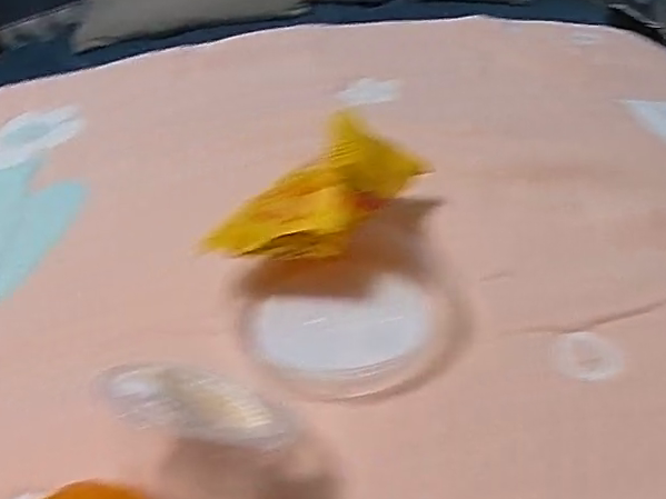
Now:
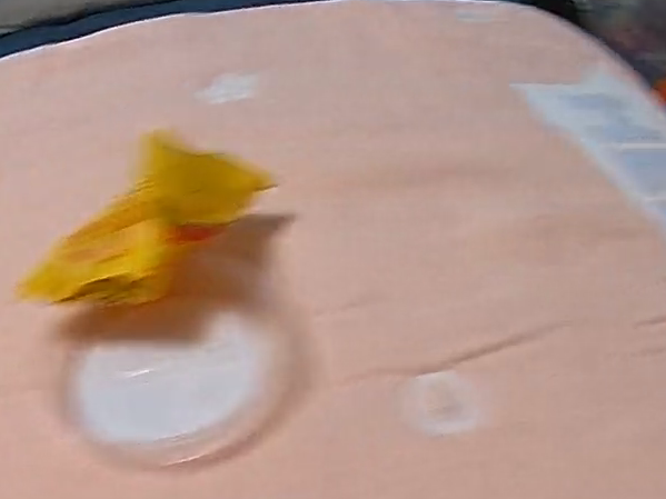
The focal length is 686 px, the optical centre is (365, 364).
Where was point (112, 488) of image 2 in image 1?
[294, 416]
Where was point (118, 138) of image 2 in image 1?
[267, 129]
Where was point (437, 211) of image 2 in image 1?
[567, 202]
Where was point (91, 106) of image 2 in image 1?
[235, 101]
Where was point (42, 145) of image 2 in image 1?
[192, 132]
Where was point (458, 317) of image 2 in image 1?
[593, 288]
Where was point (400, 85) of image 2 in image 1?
[522, 95]
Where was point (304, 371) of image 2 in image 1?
[463, 326]
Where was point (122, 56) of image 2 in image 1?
[258, 59]
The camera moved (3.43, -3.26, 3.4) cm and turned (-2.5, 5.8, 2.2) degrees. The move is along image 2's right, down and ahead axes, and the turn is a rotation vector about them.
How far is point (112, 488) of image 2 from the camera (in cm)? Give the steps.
In image 1: (294, 416)
Lens distortion: too large to triangulate
Depth ≈ 22.2 cm
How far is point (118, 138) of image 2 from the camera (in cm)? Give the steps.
In image 1: (267, 129)
Lens distortion: too large to triangulate
Depth ≈ 37.0 cm
